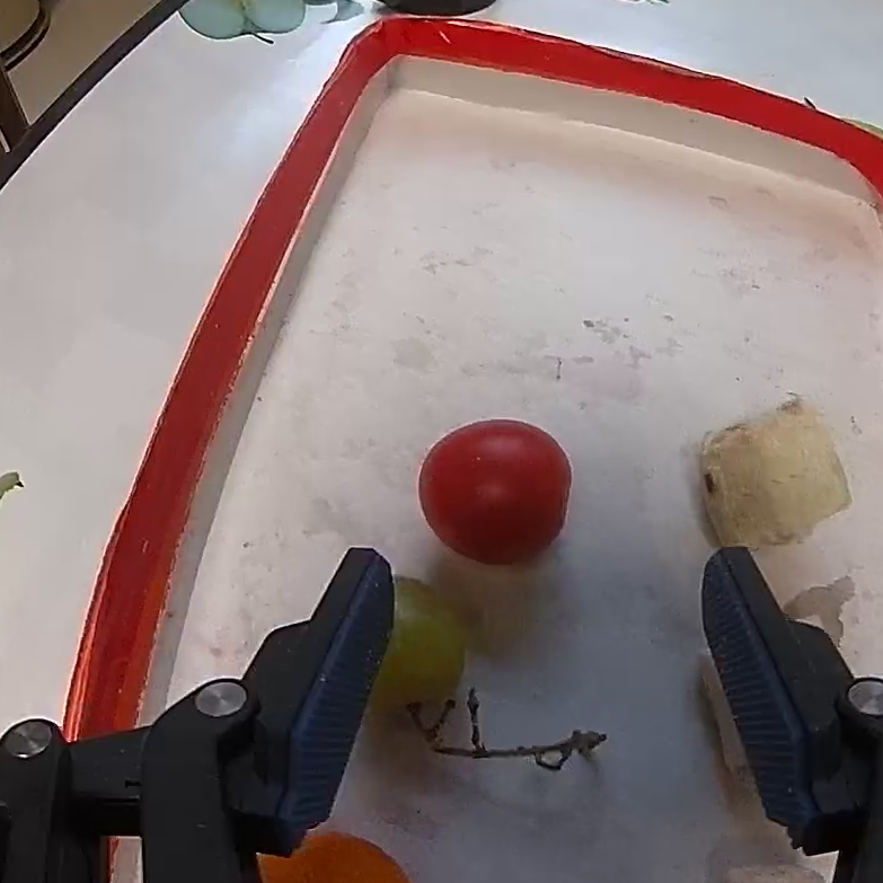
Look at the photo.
Operator: Suppose the planner flips the frame vertically. Which side, left or right, holds the red-rimmed white tray at (791, 253)? Format: JSON
Robot: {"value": "right"}
Operator: Measuring sideways from the red-rimmed white tray at (791, 253), which edge of the frame, right or left, could a ruler reach in the shortest distance? Format: JSON
Robot: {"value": "right"}
